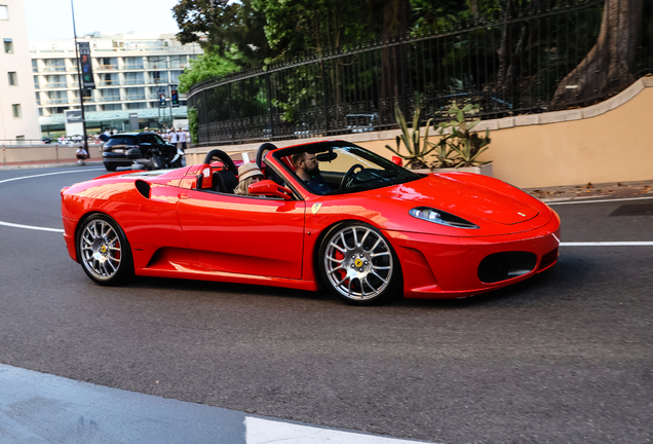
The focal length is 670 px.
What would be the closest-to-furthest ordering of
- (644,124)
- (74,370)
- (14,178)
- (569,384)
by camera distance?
(569,384), (74,370), (644,124), (14,178)

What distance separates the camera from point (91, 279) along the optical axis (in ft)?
20.8

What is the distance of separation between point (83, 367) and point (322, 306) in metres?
1.74

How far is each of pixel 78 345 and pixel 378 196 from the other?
7.63 ft

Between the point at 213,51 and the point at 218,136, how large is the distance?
58.0 feet

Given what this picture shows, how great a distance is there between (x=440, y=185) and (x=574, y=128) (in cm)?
552

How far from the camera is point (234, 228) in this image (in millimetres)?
5285

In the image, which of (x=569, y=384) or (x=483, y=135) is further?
(x=483, y=135)

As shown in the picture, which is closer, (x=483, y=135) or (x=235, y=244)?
(x=235, y=244)

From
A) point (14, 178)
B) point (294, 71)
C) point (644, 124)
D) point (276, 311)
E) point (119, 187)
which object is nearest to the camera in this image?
point (276, 311)

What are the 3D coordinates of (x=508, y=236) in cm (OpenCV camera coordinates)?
(123, 10, 448)

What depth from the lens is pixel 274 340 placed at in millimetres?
4305

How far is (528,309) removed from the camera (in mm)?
4371

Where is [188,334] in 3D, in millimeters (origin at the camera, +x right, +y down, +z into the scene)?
(-953, 776, 4590)

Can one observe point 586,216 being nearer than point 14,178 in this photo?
Yes

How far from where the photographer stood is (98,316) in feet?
17.1

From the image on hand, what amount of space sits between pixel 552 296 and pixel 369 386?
6.00 feet

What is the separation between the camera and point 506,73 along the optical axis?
35.3 feet

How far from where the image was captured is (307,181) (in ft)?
17.3

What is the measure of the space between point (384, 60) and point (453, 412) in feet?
32.4

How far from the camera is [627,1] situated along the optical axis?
9992mm

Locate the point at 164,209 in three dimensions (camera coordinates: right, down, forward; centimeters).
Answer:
(-139, -11, 573)

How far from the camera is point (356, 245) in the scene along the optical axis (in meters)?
4.76
